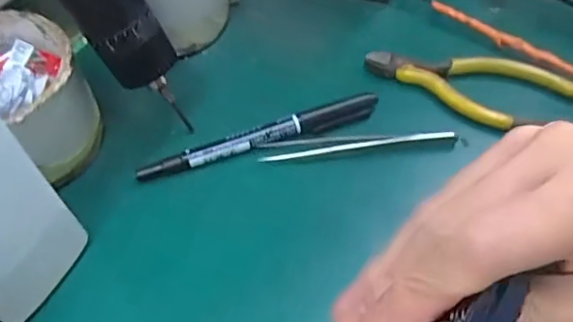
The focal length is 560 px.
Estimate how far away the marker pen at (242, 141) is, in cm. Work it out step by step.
Opposite edges: (137, 174), (376, 102)
Real size across the view ~ 13.9 cm
Size in pixels = sqrt((376 - 137)**2 + (174 - 102)**2) = 250 px
Distance = focal length * real size / size in pixels = 560 * 13.9 / 250 = 31.1 cm
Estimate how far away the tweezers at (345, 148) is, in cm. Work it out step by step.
Opposite edges: (258, 159), (456, 133)
Real size across the view ~ 10.9 cm
Size in pixels = sqrt((456 - 258)**2 + (159 - 133)**2) = 200 px
Distance = focal length * real size / size in pixels = 560 * 10.9 / 200 = 30.5 cm
